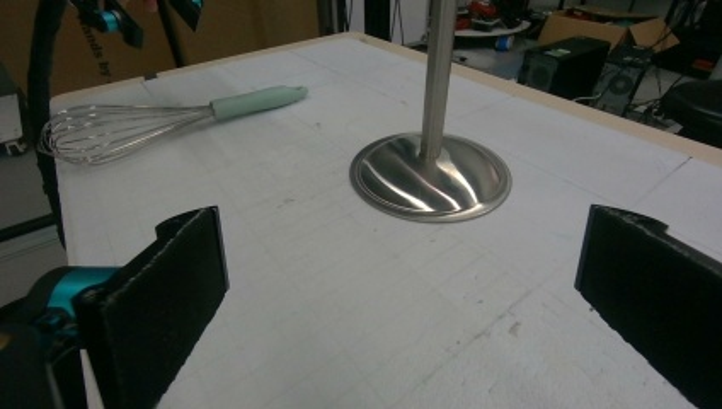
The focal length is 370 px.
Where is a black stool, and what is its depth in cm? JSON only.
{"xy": [693, 99], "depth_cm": 93.6}
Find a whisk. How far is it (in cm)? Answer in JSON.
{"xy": [91, 133], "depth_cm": 42.9}
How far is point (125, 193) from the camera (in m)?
0.33
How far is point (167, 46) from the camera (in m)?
1.41
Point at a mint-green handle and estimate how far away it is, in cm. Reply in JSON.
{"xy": [275, 97], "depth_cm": 46.5}
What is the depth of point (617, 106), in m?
1.49
